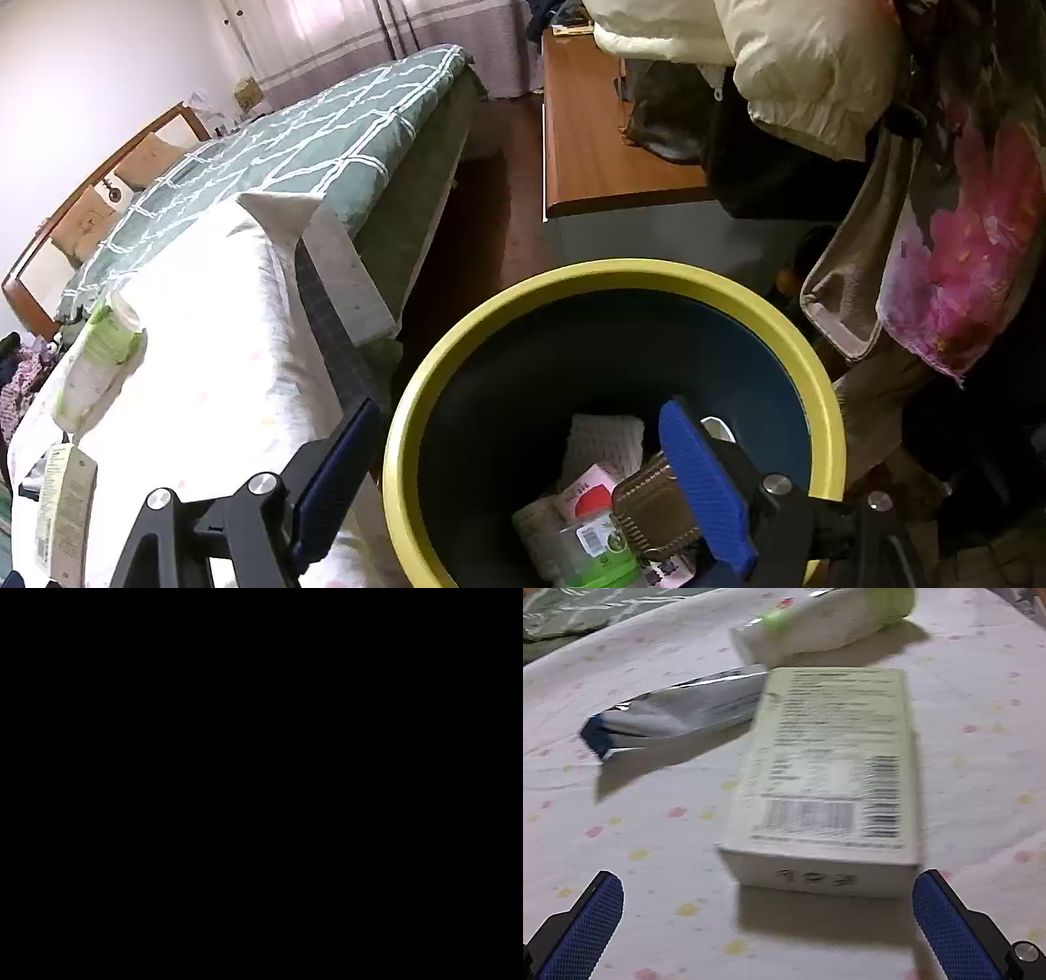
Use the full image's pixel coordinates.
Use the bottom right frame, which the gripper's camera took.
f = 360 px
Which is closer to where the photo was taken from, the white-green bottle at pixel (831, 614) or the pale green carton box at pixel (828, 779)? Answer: The pale green carton box.
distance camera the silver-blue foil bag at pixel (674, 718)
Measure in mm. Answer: 207 millimeters.
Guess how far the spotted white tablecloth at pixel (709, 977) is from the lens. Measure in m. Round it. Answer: 0.12 meters.
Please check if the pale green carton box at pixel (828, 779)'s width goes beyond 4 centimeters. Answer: Yep.
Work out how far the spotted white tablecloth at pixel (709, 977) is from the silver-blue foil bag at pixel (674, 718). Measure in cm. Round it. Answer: 14 centimeters.
